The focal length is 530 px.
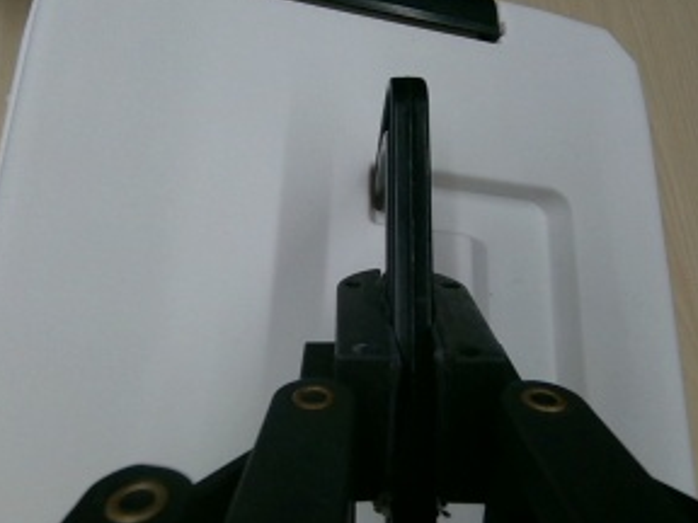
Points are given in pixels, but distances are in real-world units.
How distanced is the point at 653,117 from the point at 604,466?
17.37 inches

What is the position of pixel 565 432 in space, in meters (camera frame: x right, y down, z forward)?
(0.027, 0.021, 0.064)

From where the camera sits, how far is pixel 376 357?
78 millimetres

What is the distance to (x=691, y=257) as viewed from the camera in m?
0.386

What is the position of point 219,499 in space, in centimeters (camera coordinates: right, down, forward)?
(-1.6, 2.9, 6.3)

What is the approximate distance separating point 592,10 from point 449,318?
0.455 meters

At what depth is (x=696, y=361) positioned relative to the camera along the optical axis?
361 millimetres

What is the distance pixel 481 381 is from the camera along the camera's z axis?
7.6 centimetres

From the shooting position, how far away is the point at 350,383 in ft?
0.255

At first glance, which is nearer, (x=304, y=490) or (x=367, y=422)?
(x=304, y=490)

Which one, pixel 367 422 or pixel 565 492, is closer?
pixel 565 492

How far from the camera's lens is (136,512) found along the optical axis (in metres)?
0.055

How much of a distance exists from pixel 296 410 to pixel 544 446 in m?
0.031

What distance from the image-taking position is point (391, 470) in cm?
7.9

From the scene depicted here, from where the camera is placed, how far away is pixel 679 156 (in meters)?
0.413

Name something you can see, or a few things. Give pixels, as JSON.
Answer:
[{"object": "lid", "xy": [168, 226]}, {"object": "handle", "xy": [408, 165]}]

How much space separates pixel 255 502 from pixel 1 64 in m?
0.388
